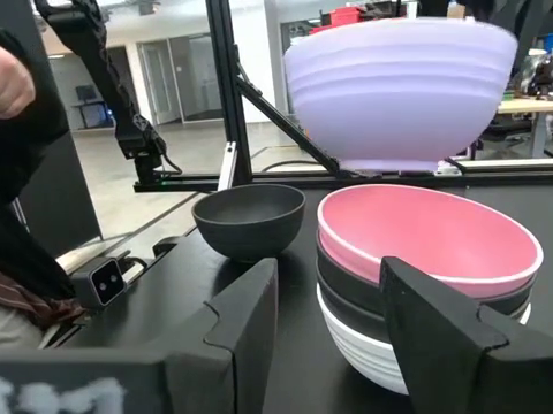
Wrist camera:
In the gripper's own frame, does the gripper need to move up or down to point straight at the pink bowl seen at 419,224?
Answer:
Down
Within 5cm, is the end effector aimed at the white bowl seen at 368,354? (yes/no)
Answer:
No
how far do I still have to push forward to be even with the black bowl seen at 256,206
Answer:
41.8cm
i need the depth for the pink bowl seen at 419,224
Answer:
32.2cm
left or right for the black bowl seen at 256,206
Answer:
Left
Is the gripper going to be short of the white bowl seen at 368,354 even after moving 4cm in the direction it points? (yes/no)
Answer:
Yes
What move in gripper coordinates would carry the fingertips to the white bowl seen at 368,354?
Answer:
Right: 3.7cm; down: 11.1cm; forward: 9.1cm
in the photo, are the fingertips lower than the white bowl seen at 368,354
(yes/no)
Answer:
No
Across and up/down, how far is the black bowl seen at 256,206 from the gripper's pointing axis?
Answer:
Left: 6.3cm; down: 13.2cm
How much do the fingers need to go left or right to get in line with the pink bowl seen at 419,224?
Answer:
Right: 10.0cm
